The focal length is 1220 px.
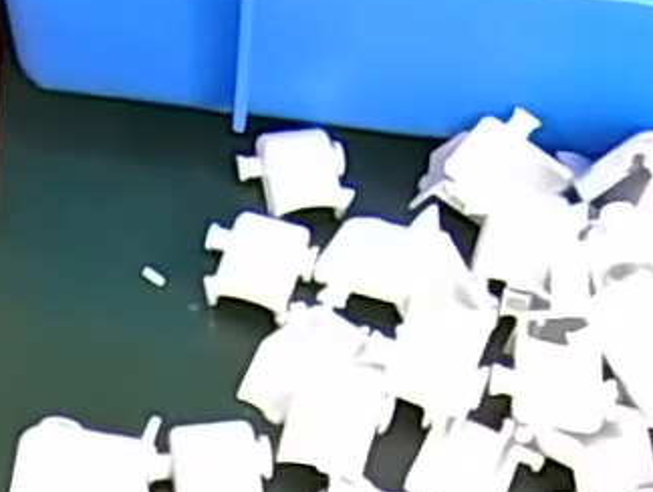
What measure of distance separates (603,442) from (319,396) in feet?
0.223

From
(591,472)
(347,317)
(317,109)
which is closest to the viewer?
(591,472)

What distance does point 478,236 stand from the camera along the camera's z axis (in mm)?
330

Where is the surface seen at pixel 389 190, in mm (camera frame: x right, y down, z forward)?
(18, -16, 348)

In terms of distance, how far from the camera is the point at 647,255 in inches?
12.06

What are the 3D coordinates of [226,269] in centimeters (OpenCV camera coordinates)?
(-2.6, 0.6, 31.9)

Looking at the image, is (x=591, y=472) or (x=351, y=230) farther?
(x=351, y=230)

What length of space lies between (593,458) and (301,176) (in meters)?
0.112

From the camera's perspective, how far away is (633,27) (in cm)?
31.5

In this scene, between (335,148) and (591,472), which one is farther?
(335,148)

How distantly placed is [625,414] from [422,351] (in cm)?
5.0

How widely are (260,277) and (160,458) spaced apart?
60mm

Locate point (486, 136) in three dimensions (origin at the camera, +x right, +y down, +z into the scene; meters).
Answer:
(0.043, -0.030, 0.335)

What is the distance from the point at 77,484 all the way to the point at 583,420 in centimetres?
12.0

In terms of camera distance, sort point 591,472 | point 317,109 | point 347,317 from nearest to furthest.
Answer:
point 591,472
point 347,317
point 317,109

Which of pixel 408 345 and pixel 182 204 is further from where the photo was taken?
pixel 182 204

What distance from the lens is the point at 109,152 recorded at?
1.145 ft

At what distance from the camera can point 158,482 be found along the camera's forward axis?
283mm

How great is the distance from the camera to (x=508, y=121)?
334mm

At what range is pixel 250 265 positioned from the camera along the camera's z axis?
32.2 centimetres

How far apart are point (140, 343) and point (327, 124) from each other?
8.6 cm

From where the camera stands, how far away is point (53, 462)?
28.2 cm

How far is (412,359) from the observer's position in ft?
0.994
